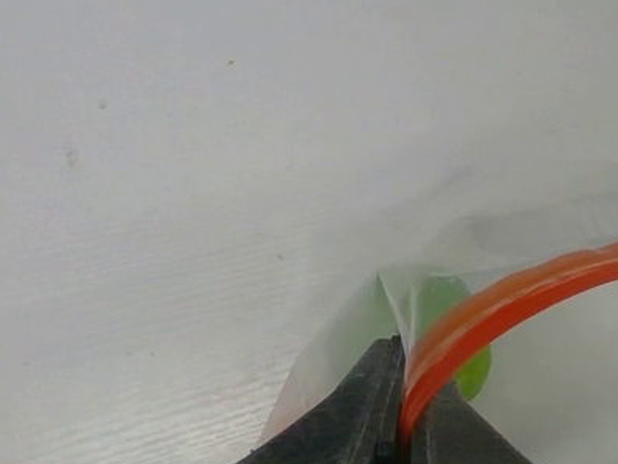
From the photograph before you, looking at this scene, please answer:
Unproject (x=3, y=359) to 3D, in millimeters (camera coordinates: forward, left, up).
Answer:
(367, 149, -64)

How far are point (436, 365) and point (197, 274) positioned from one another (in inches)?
10.63

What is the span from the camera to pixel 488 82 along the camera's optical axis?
425mm

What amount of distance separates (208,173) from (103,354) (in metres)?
0.11

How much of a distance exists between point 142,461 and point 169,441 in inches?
0.60

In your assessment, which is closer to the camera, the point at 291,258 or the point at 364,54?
the point at 291,258

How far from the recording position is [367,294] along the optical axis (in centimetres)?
37.5

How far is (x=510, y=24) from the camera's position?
0.44 meters

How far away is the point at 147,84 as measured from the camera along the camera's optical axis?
424 mm

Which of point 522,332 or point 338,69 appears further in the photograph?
point 338,69

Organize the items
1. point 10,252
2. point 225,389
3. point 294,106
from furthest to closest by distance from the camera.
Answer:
point 294,106, point 10,252, point 225,389

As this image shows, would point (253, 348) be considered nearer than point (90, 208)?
Yes

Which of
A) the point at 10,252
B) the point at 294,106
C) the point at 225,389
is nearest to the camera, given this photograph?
the point at 225,389

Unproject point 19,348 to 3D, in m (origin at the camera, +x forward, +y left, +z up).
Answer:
(0.369, 0.142, -0.059)

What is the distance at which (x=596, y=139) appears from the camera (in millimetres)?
411

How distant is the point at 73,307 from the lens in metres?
0.38

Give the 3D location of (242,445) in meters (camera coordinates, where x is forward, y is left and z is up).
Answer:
(0.349, 0.032, -0.108)

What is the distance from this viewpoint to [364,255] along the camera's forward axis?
0.38 metres

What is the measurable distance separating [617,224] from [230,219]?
8.93 inches

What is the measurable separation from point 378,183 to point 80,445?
0.680 feet

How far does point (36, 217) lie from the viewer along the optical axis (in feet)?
1.29

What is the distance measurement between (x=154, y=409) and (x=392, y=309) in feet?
0.43

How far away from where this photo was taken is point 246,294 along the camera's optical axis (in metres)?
0.38
